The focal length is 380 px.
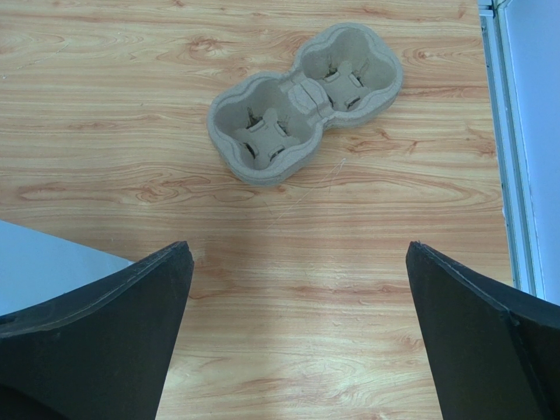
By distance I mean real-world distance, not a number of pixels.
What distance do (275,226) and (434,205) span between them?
187 millimetres

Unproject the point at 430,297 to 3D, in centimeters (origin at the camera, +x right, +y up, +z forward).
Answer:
(5.0, -2.9, 12.1)

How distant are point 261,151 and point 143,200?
142mm

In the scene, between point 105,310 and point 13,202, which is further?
point 13,202

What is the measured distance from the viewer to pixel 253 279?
0.409 m

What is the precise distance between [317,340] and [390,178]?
201 millimetres

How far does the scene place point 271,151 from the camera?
0.416m

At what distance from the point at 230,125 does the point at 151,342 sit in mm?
319

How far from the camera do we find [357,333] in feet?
1.301

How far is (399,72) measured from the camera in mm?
391

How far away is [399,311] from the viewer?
1.317 feet

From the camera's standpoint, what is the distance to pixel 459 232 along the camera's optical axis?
0.421 metres

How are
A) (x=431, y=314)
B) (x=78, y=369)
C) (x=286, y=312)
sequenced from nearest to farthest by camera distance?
(x=78, y=369) → (x=431, y=314) → (x=286, y=312)

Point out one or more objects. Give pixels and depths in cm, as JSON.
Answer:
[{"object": "tabletop", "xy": [63, 131], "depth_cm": 44.5}, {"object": "spare tray", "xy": [305, 101], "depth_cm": 38.4}]

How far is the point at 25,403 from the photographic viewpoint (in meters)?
0.066

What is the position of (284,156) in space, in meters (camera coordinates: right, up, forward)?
(0.005, 0.053, 0.373)

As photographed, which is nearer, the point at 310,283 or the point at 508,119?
the point at 310,283

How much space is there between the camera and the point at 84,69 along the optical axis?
463mm
